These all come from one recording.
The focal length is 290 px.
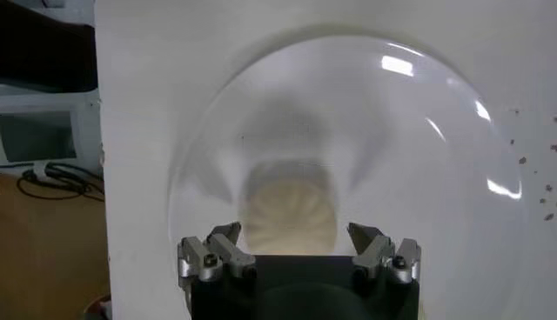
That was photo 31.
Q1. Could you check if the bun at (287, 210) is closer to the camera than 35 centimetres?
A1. Yes.

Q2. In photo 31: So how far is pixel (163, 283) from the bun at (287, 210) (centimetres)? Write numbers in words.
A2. Thirteen centimetres.

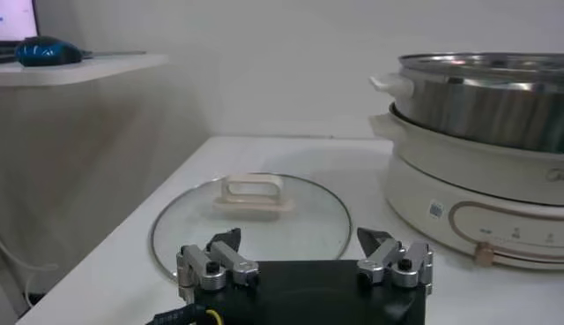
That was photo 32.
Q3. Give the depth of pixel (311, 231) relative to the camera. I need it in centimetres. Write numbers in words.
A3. Forty centimetres.

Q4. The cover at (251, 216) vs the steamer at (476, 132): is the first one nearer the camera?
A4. No.

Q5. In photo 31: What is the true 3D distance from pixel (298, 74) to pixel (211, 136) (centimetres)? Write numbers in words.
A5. Nine centimetres.

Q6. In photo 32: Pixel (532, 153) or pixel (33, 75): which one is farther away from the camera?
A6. Pixel (33, 75).

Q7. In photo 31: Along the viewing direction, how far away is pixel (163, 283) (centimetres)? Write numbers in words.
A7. Twenty-five centimetres.

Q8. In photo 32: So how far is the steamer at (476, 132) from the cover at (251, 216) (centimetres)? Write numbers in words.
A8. Thirty centimetres.

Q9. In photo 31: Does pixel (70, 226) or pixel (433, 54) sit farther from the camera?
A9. Pixel (70, 226).

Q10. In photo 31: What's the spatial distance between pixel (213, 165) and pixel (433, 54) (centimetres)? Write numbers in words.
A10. Twenty-four centimetres.

